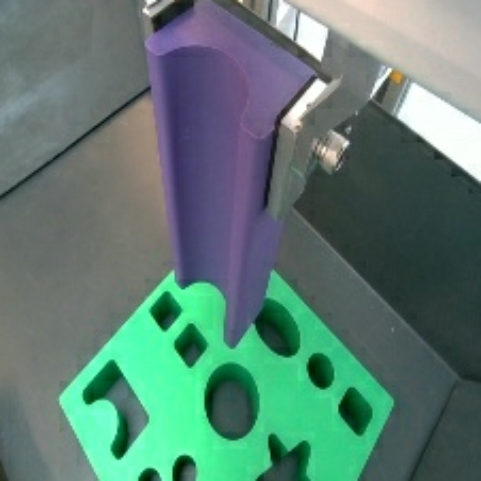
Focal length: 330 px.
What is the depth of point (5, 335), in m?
0.393
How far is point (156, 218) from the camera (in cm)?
46.5
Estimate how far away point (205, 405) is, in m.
0.326
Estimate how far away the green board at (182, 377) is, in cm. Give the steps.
True span ≈ 29.0 cm
Endpoints: (77, 377), (373, 377)
Span in the image = 373 - 77 = 296 px
Distance from the camera = focal length × true span / span in the image = 330 × 29.0 / 296 = 32.3 cm
